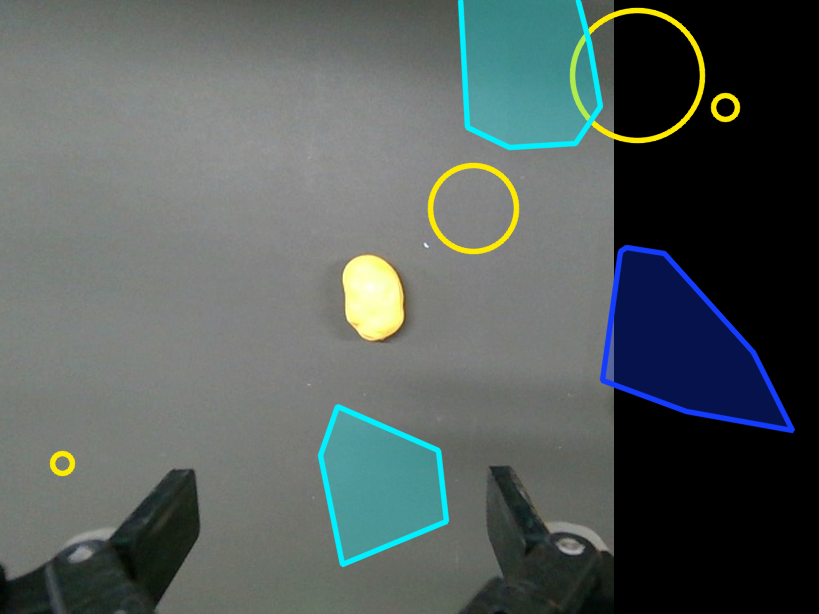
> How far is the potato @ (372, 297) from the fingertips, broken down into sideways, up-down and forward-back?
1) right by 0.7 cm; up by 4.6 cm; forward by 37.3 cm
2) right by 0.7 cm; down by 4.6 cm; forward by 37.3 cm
1
